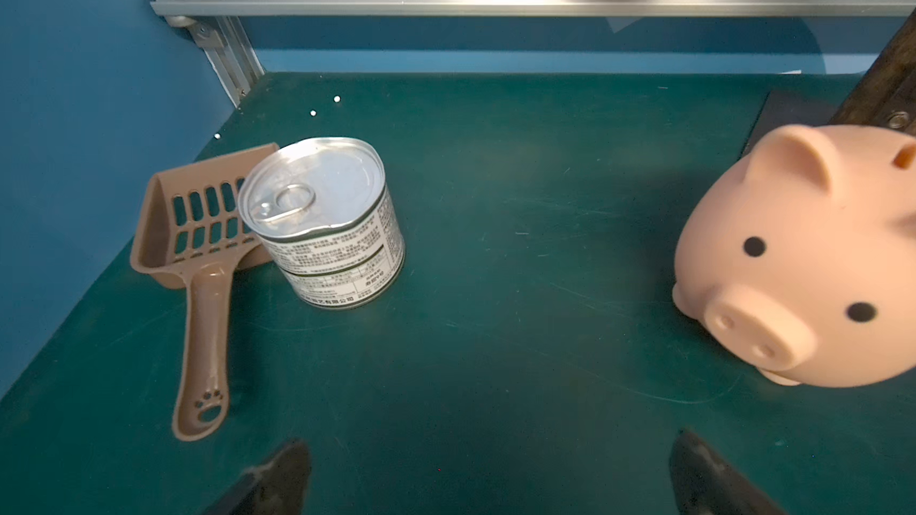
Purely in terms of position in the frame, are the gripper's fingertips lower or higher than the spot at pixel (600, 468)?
In the frame, the gripper's fingertips appear higher than the spot at pixel (600, 468).
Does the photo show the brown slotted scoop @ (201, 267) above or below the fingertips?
In the photo, the brown slotted scoop @ (201, 267) is above the fingertips.
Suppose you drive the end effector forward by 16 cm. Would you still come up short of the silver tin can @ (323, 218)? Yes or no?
no
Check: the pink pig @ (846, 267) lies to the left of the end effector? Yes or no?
no
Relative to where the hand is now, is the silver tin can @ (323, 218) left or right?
The answer is left.
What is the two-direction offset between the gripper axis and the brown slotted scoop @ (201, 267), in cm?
You'd move 15.9 cm to the left and 2.4 cm down.
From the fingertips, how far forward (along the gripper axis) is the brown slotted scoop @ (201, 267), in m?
Close to 0.105 m.
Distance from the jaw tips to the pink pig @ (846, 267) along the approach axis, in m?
Around 0.040 m forward.
